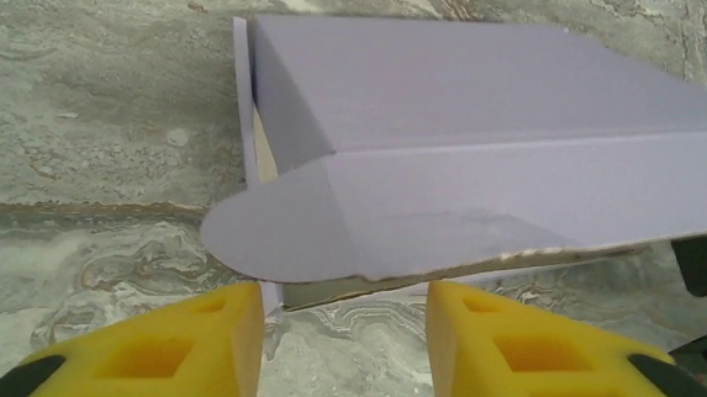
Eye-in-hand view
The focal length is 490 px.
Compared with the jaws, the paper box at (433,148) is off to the right.
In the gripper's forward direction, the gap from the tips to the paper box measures 1.8 in.
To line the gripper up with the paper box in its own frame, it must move 0.4 in up.
